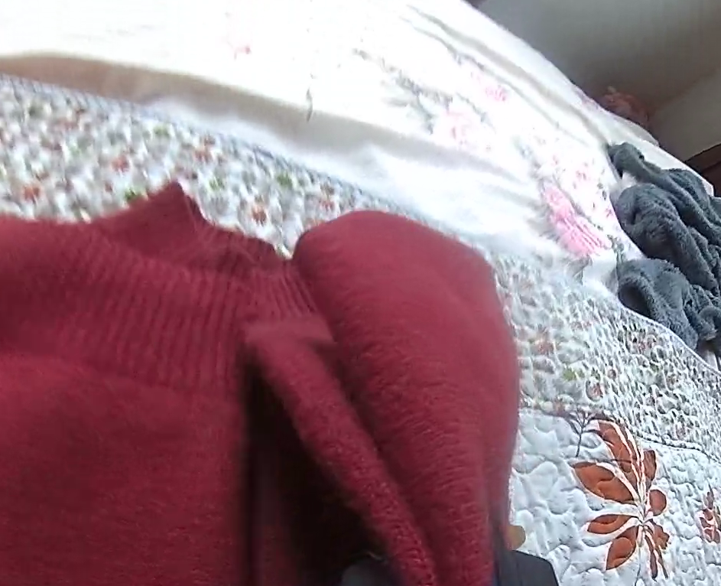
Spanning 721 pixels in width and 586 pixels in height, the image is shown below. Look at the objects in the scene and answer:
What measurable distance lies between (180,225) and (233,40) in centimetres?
26.3

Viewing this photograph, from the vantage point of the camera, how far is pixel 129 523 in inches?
5.53

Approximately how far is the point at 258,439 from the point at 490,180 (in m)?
0.415

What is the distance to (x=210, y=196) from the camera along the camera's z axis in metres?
0.285

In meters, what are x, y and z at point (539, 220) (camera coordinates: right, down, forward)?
(0.200, -0.089, 0.512)

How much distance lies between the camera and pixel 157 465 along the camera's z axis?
0.159m

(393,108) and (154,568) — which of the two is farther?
(393,108)

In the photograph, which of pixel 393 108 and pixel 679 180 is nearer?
pixel 393 108

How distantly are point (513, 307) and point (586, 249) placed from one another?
22.0 cm

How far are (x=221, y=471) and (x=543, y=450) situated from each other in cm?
24.4

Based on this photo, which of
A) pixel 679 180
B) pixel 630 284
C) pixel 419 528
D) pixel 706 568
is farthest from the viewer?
pixel 679 180

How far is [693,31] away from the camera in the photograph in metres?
1.315

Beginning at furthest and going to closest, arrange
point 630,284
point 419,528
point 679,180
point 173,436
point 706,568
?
point 679,180
point 630,284
point 706,568
point 173,436
point 419,528

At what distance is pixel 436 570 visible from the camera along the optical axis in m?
0.080

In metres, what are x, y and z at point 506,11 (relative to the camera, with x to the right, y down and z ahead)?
(0.425, -0.987, 1.341)

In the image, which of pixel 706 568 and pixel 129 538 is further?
pixel 706 568

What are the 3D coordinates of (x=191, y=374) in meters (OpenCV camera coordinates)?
(-0.073, 0.032, 0.192)

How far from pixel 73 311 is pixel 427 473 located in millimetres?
169

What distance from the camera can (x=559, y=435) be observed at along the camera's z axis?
32.7cm

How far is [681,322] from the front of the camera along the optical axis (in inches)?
20.99

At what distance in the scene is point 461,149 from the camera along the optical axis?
512 millimetres

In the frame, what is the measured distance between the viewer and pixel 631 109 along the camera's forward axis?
1.496m

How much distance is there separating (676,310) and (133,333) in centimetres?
63.4
